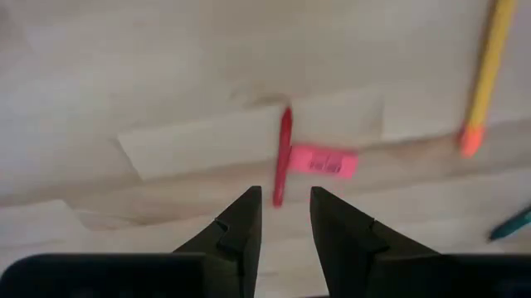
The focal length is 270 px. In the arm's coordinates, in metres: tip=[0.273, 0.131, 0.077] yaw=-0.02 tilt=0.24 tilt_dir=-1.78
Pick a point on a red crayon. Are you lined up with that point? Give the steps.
Red crayon: pixel (284, 141)
Where the gripper would land: (285, 105)
Error right in the image ~ 0.000 m
Error up in the image ~ -0.025 m
Image right, in the arm's axes = (cos(yaw), sin(yaw)) = (cos(-0.02), sin(-0.02)) = (1.000, -0.020)
Image up, in the arm's axes = (-sin(yaw), cos(yaw)) = (0.020, 1.000)
Move = error right * image right + error up * image up = 0.000 * (1.000, -0.020) + (-0.025) * (0.020, 1.000) = (-0.001, -0.025) m
New position = tip + move = (0.273, 0.131) + (-0.001, -0.025) = (0.272, 0.106) m
Length of the move = sqrt((-0.001)**2 + (-0.025)**2) = 0.025 m
Lined up (within 0.02 m)? 0.025 >= 0.02, so no
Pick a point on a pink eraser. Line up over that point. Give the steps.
Pink eraser: pixel (316, 160)
Where the gripper would land: (285, 105)
Error right in the image ~ 0.025 m
Error up in the image ~ -0.041 m
Image right, in the arm's axes = (cos(yaw), sin(yaw)) = (cos(-0.02), sin(-0.02)) = (1.000, -0.020)
Image up, in the arm's axes = (-sin(yaw), cos(yaw)) = (0.020, 1.000)
Move = error right * image right + error up * image up = 0.025 * (1.000, -0.020) + (-0.041) * (0.020, 1.000) = (0.024, -0.042) m
New position = tip + move = (0.273, 0.131) + (0.024, -0.042) = (0.297, 0.089) m
Length of the move = sqrt(0.024**2 + (-0.042)**2) = 0.048 m
Already lined up (within 0.02 m)? 0.048 >= 0.02, so no
